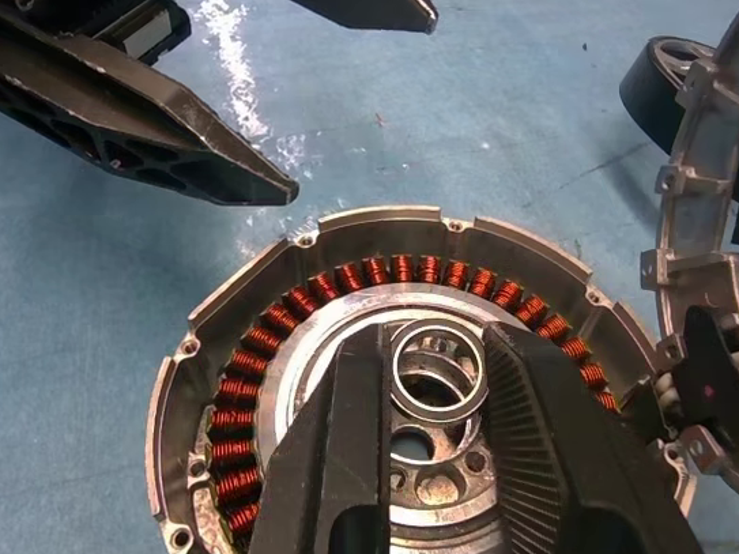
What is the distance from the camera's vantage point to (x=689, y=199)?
10.3 cm

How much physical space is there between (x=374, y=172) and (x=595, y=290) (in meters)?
0.090

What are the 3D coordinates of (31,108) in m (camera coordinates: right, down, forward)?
(-0.072, -0.036, 0.114)

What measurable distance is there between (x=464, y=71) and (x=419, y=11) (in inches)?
3.41

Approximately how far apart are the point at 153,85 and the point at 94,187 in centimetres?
8.3

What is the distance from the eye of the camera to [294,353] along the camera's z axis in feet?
0.361

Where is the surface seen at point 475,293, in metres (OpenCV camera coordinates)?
(0.024, 0.004, 0.123)

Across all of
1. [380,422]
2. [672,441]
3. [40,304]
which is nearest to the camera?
[380,422]

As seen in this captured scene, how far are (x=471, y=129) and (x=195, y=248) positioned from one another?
0.106 m

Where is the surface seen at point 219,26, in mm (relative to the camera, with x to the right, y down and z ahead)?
(-65, -110, 236)

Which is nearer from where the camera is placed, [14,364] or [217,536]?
[217,536]

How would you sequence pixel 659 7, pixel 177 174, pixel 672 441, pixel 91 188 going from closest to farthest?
pixel 672 441 < pixel 177 174 < pixel 91 188 < pixel 659 7

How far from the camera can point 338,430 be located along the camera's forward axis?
0.223 feet

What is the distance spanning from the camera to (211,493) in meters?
0.095

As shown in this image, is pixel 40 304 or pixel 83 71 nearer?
pixel 83 71

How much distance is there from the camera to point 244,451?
0.322 feet

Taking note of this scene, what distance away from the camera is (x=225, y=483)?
9.4cm

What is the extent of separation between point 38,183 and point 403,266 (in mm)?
129

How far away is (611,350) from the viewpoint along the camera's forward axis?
0.114 meters

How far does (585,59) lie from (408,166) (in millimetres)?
104

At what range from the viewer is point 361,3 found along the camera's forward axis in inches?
5.78

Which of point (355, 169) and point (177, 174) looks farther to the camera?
point (355, 169)

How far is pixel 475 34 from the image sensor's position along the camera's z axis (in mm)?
236
